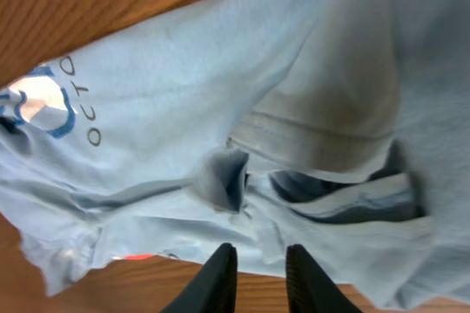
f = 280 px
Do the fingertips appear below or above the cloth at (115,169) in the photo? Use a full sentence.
The fingertips appear below the cloth at (115,169) in the photo.
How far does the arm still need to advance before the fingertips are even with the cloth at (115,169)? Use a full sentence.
The axial distance from the jaws to the cloth at (115,169) is 12.1 cm.
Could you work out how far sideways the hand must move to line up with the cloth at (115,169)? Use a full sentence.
Compared with the fingertips, the cloth at (115,169) sits off to the side by 11.3 cm to the left.
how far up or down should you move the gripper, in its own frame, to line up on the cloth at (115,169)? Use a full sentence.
The TCP, moving up or down in gripper coordinates to center on the cloth at (115,169), needs to go 3.0 cm down.
